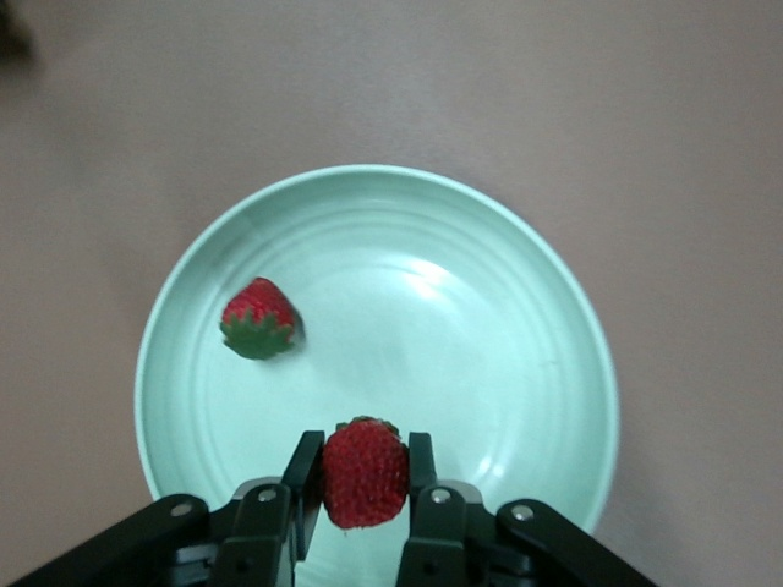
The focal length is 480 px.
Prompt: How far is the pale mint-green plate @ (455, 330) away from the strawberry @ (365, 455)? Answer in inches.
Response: Best guess: 3.3in.

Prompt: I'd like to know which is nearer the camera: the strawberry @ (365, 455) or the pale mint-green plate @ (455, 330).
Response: The strawberry.

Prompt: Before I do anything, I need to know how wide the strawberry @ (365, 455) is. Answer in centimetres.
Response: About 2.5cm.

